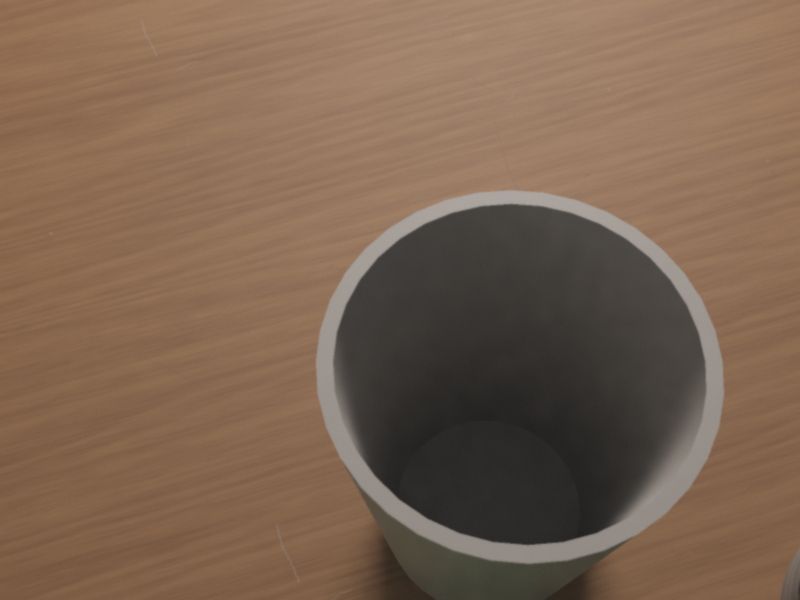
Depth comparison between the surface at x=134, y=253 and the cup located at x=516, y=390: which is farther?
(A) the surface at x=134, y=253 (B) the cup located at x=516, y=390
(A) the surface at x=134, y=253
How far do you reckon the cup located at x=516, y=390 is from the surface at x=679, y=512?
(A) 17 mm (B) 51 mm (C) 30 mm
(B) 51 mm
Is the surface at x=555, y=425 less than 530 mm out from the lens?
(A) No (B) Yes
(B) Yes
The surface at x=679, y=512 and the surface at x=649, y=493: which is further from the camera?
(A) the surface at x=679, y=512 (B) the surface at x=649, y=493
(A) the surface at x=679, y=512
